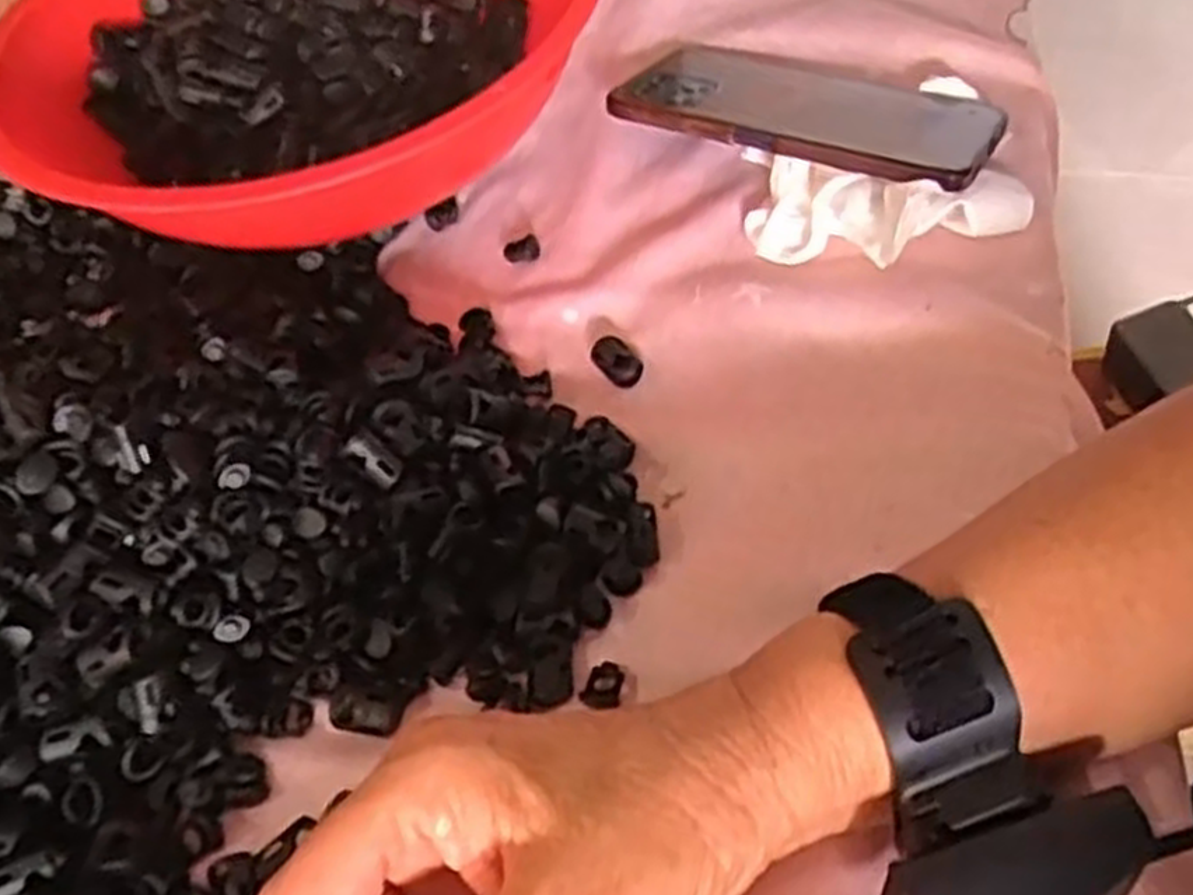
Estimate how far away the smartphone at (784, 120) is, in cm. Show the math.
Opposite edges: (635, 73), (994, 153)
Real size across the line of sight: about 16.3 cm
Size in the image = sqrt((994 - 635)^2 + (153 - 73)^2) = 368 px
Focal length: about 1100 px
Depth = focal length * real size / size in the image = 1100 * 16.3 / 368 = 48.7 cm
